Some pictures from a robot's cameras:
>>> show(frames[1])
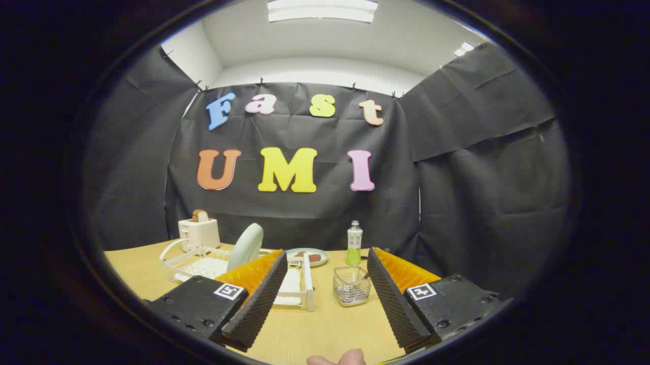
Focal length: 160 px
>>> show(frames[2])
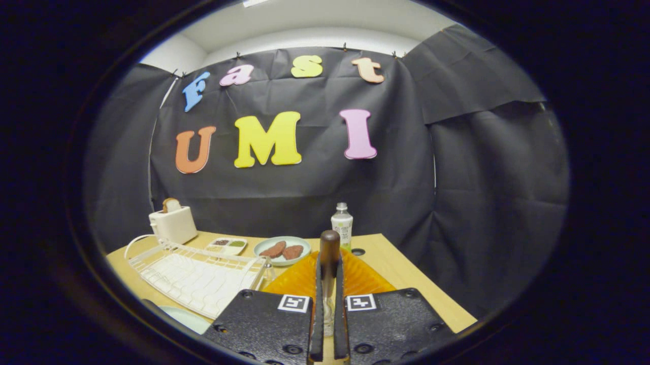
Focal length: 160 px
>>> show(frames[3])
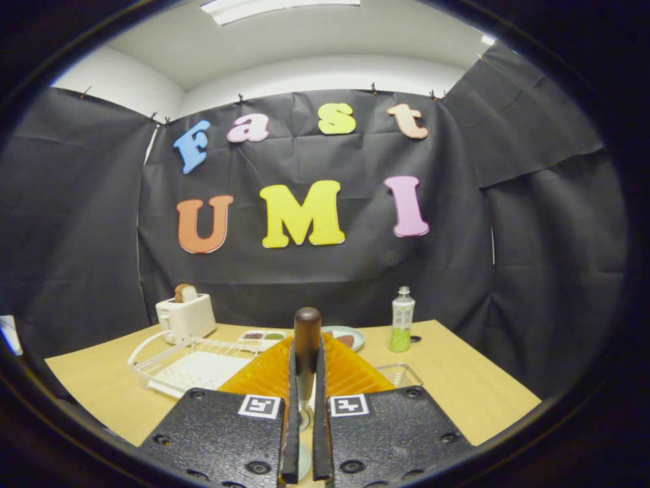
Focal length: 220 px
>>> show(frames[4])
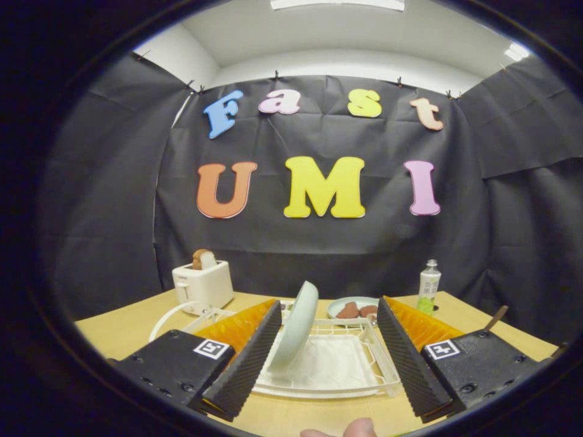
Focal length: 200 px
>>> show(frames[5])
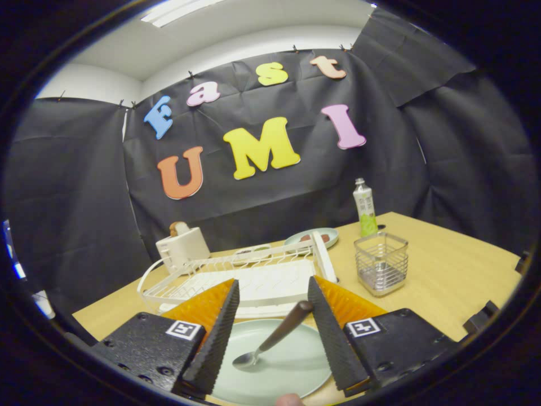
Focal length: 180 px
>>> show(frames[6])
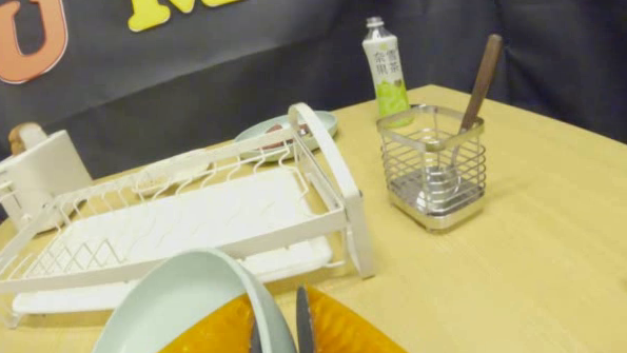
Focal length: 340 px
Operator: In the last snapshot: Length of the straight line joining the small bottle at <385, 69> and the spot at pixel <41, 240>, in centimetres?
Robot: 69.9 cm.
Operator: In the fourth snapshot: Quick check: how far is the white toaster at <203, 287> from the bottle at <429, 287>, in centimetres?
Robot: 63.9 cm.
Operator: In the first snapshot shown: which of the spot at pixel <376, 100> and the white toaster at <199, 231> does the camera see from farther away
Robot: The spot at pixel <376, 100>.
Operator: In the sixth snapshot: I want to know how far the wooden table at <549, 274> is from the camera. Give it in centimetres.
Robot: 22.0 cm.
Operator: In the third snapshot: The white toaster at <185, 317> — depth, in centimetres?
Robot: 53.4 cm.
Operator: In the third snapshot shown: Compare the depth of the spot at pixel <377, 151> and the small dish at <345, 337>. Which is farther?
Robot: The spot at pixel <377, 151>.
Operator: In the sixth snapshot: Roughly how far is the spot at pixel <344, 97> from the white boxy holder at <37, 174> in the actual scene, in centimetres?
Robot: 74.9 cm.
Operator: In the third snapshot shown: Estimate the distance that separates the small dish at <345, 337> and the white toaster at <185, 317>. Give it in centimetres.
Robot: 51.8 cm.
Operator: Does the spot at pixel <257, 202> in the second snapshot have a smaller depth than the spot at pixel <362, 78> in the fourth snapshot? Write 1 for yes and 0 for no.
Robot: 1
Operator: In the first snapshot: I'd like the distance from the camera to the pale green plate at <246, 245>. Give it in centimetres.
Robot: 30.2 cm.
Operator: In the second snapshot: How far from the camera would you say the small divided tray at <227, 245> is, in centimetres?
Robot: 51.7 cm.
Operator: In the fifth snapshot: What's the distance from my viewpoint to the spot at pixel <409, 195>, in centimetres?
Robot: 77.9 cm.
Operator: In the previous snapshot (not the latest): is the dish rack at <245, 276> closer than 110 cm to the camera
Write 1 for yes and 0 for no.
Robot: 1
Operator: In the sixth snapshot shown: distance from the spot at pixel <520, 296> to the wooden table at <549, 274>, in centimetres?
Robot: 3.8 cm.
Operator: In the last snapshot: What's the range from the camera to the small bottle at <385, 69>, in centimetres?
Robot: 53.4 cm.
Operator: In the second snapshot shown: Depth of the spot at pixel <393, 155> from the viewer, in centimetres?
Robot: 79.9 cm.
